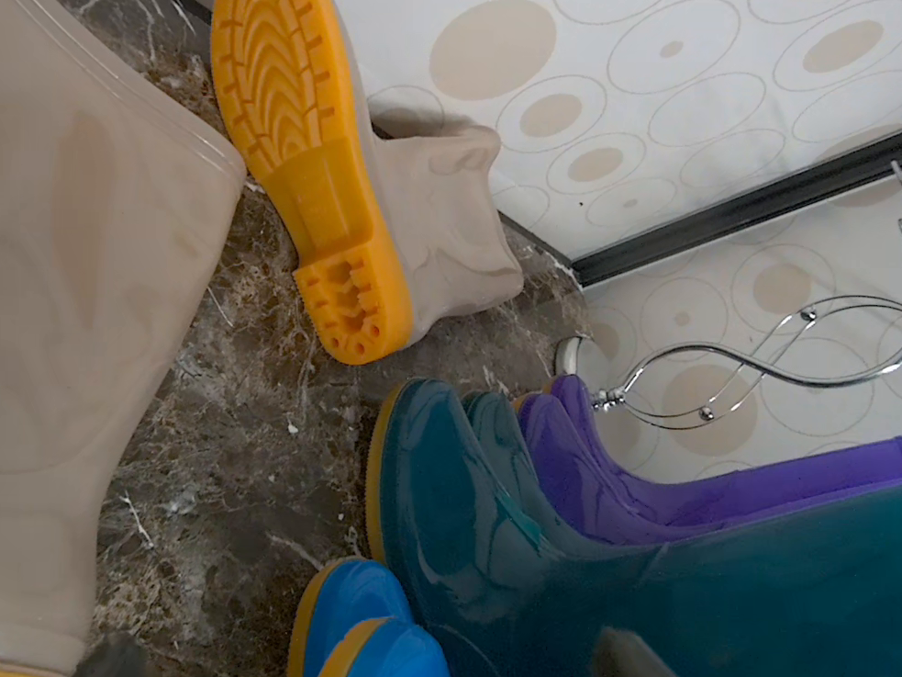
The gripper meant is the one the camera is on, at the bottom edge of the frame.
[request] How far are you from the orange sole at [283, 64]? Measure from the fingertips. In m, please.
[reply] roughly 0.315 metres
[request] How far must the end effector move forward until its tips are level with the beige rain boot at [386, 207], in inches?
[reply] roughly 11.7 inches
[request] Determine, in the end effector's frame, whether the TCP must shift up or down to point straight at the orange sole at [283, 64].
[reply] up
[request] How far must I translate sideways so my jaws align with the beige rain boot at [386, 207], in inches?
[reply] 0.5 inches to the right
